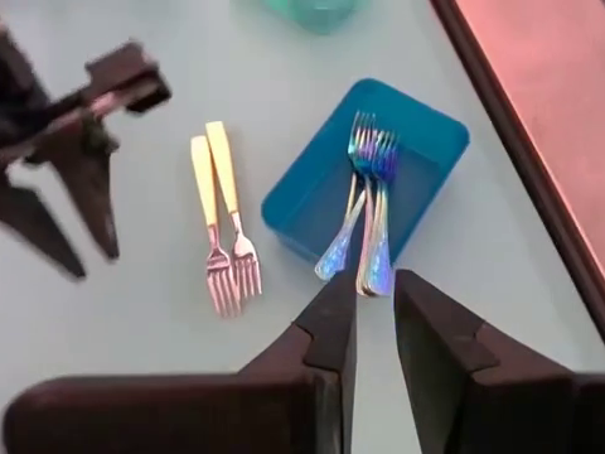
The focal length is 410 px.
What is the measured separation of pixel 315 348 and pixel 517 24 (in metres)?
1.851

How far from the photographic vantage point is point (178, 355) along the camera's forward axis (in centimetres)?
38.4

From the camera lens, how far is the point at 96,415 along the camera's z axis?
0.120 feet

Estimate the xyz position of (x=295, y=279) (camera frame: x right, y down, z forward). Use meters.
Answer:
(-0.006, 0.051, 0.403)

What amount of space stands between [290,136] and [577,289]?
334mm

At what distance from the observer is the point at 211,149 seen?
1.476ft

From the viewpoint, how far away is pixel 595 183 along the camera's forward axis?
50.03 inches

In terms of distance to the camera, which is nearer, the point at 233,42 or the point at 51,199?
the point at 51,199

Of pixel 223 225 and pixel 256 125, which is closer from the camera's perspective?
pixel 223 225

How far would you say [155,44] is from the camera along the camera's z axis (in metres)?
0.524

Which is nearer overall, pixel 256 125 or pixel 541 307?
pixel 541 307

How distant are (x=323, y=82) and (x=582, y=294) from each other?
1.174ft

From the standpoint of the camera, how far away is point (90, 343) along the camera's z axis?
393 mm

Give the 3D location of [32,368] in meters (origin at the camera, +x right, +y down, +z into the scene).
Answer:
(-0.248, 0.131, 0.389)

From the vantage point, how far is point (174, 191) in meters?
0.445

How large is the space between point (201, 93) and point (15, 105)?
0.916 feet

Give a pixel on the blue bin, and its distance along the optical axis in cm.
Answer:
(425, 145), 42.8 cm

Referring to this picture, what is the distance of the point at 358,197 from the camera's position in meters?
0.426
